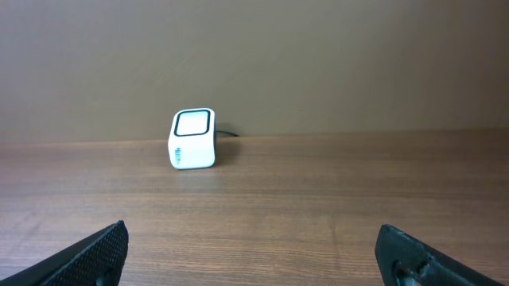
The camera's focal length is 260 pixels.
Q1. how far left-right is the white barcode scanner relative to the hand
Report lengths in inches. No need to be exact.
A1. Lining my fingers up with the white barcode scanner takes a sideways move of 5 in to the left.

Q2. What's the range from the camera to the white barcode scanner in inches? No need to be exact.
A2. The distance from the camera to the white barcode scanner comes out to 20 in.

